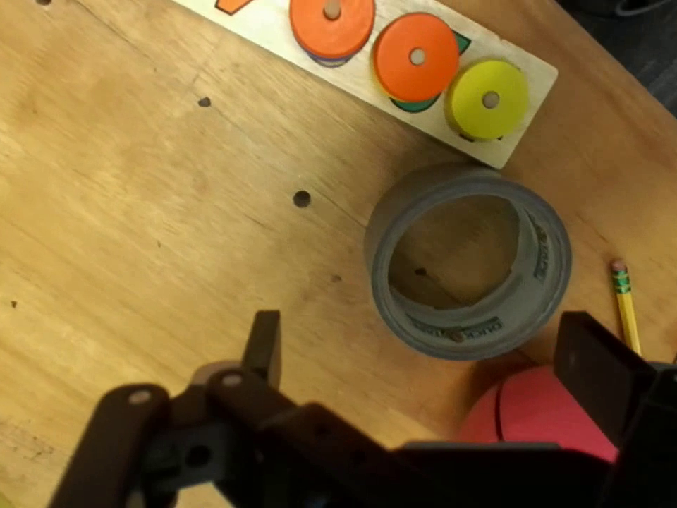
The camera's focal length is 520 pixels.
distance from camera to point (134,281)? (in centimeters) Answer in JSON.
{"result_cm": 29.3}

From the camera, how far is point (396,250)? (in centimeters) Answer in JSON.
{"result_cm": 28.8}

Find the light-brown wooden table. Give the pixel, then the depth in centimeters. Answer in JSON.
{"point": [116, 211], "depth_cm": 28.0}

